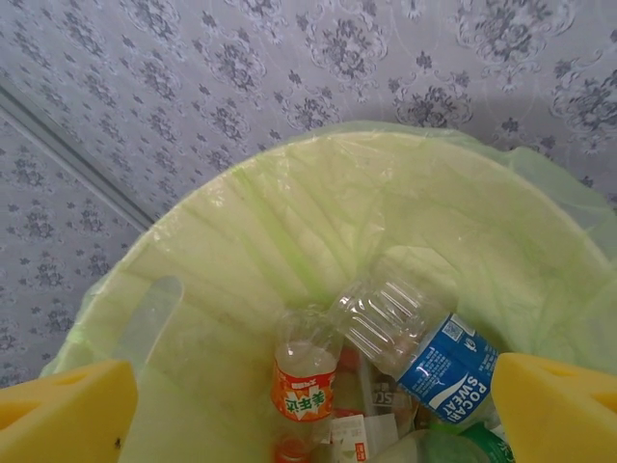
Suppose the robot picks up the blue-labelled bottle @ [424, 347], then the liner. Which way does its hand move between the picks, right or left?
left
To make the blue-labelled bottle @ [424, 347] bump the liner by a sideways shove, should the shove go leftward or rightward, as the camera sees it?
leftward
